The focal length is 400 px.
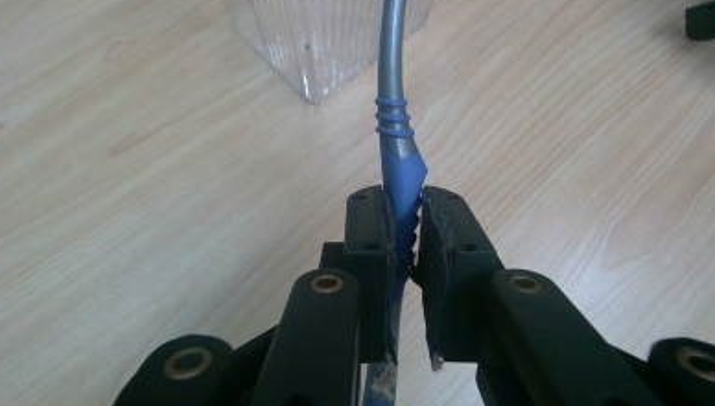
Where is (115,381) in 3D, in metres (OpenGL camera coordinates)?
(-0.112, -0.082, -0.183)

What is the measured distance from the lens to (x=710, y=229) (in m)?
0.219

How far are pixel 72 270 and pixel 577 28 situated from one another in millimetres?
330

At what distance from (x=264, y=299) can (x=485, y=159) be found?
0.143 metres

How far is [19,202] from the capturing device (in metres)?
0.208

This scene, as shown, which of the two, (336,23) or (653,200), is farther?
(653,200)

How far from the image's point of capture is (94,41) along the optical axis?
0.792ft

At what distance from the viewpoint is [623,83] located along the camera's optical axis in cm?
24.8

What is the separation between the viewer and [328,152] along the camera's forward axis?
0.225 m

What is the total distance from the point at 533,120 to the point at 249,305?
7.52 inches

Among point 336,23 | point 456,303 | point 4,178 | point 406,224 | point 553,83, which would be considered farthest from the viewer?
point 553,83

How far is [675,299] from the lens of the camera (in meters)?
0.206

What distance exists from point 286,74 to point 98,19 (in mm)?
127

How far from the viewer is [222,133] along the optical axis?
0.740ft

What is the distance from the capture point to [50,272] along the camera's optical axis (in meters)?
0.198

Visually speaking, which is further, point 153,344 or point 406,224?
point 153,344

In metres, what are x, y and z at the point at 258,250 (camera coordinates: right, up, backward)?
(-0.051, -0.024, -0.206)
